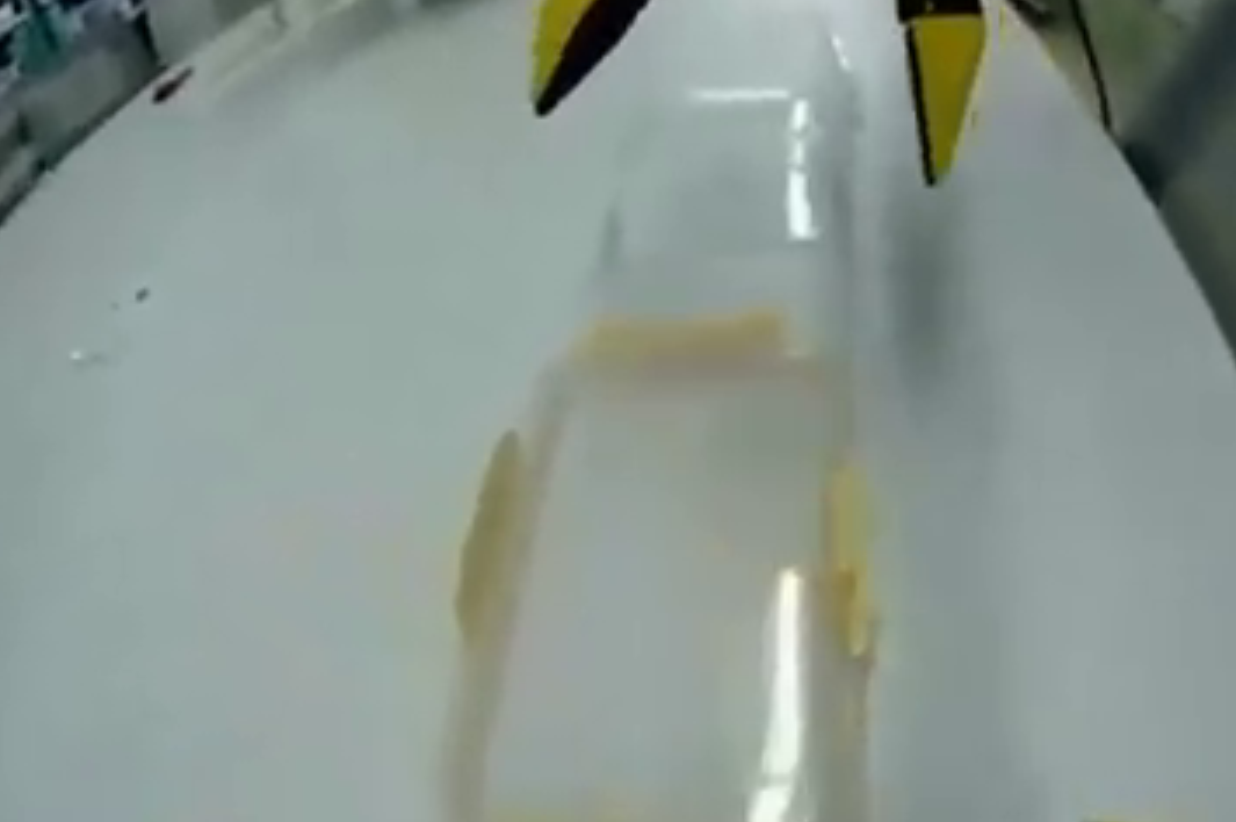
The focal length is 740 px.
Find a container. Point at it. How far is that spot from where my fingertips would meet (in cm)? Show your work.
Where the fingertips would meet: pixel (696, 790), depth ≈ 12.4 cm
Container: pixel (666, 555), depth ≈ 21.8 cm
Forward = object depth - fingertip depth = 21.8 - 12.4 = 9.4 cm
Right of the fingertips ≈ -1.0 cm
Down from the fingertips ≈ -3.6 cm
Total distance = √(forward² + right² + down²) = √(9.4² + (-1.0)² + (-3.6)²) = 10.1 cm
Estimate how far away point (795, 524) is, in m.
0.222
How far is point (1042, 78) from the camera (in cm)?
41.1
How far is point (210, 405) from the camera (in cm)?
28.2
